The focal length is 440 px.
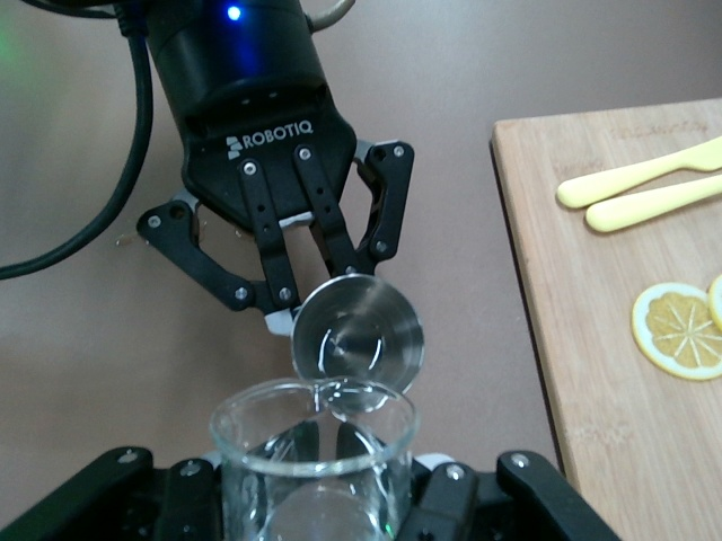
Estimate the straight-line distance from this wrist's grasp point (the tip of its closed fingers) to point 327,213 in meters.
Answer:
0.085

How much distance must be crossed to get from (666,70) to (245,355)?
419 mm

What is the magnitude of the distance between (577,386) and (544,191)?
0.137 m

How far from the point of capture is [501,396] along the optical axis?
267 millimetres

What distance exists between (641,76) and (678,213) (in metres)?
0.158

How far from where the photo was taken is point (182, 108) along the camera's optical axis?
17.0cm

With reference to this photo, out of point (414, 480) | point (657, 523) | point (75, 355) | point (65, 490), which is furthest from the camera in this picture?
point (75, 355)

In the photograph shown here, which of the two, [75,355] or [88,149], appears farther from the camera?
[88,149]

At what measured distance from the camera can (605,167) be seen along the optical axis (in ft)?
1.024

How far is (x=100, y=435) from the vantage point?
0.282m

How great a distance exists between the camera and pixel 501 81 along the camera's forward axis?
389 millimetres

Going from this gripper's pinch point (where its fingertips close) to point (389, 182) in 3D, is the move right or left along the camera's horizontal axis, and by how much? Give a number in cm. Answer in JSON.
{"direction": "right", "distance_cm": 2.2}

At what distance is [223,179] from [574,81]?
0.341m

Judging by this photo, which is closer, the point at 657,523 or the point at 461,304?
the point at 657,523

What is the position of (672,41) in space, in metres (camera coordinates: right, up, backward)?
(0.277, 0.208, -0.389)

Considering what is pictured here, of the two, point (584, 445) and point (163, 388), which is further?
point (163, 388)

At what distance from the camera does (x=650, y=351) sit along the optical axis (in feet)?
0.813

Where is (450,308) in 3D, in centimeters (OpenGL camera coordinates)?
(5.9, -2.4, -29.6)

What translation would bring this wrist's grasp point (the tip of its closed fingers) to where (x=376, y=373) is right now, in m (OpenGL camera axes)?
(0.015, 0.021, -0.001)

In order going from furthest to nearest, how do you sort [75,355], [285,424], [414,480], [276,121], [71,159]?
1. [71,159]
2. [75,355]
3. [276,121]
4. [285,424]
5. [414,480]

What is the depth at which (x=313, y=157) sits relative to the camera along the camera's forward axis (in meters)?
0.180

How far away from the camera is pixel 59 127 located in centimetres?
42.7

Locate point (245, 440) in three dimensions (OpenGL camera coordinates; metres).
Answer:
(-0.035, -0.049, -0.127)

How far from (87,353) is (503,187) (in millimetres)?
326

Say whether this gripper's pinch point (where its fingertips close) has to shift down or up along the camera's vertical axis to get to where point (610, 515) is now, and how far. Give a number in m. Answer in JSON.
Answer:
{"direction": "down", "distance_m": 0.062}

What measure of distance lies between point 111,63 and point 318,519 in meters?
0.533

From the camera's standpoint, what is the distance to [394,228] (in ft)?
0.617
